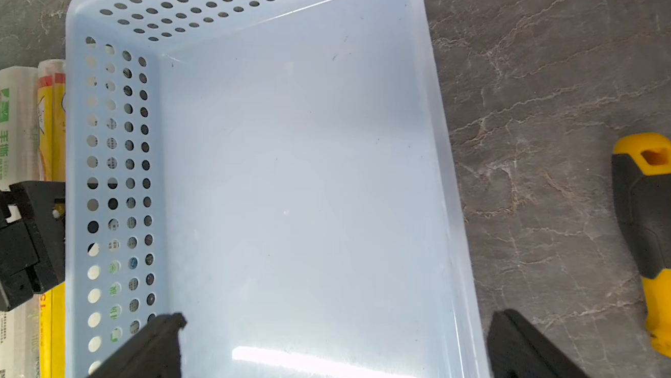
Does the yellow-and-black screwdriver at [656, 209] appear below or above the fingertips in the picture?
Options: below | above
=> above
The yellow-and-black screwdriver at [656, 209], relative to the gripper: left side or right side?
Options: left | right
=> right
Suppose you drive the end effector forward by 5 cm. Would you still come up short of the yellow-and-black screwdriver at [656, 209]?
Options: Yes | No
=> Yes
